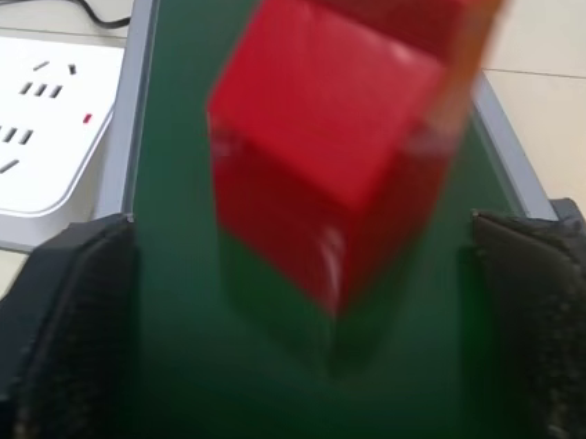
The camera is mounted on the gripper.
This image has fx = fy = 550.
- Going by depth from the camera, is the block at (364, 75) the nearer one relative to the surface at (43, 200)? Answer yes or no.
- Yes
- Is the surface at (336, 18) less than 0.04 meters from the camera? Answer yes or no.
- No
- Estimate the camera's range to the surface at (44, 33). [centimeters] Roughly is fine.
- Seen from the camera, the surface at (44, 33) lies at a depth of 28 centimeters.
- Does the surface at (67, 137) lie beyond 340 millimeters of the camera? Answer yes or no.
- No
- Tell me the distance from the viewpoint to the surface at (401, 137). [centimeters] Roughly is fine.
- From the viewpoint of this photo, the surface at (401, 137) is 8 centimeters away.
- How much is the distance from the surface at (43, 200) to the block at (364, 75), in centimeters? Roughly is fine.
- The segment joining the surface at (43, 200) and the block at (364, 75) has a length of 13 centimeters.
